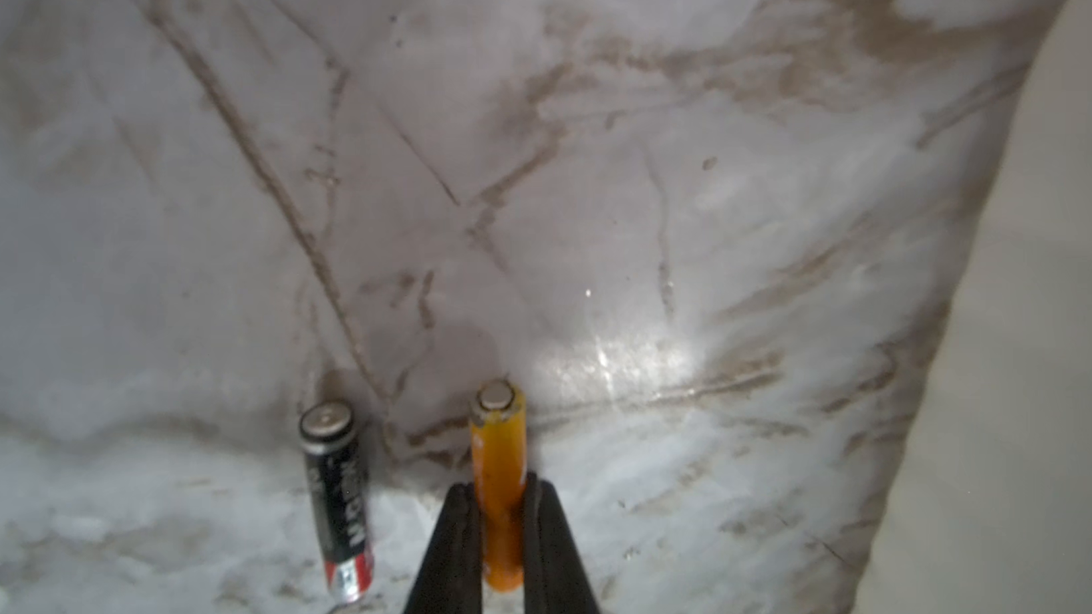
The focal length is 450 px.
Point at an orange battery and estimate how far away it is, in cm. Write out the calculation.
Location: (498, 406)
Endpoints: (497, 380), (502, 590)
Apparent size = sqrt((502 - 497)^2 + (590 - 380)^2) = 210 px
True size: about 3.9 cm
Depth = focal length * true size / apparent size = 450 * 3.9 / 210 = 8.4 cm
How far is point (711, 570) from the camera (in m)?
0.12
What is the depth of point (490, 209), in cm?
7.9
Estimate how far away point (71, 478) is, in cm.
9.3
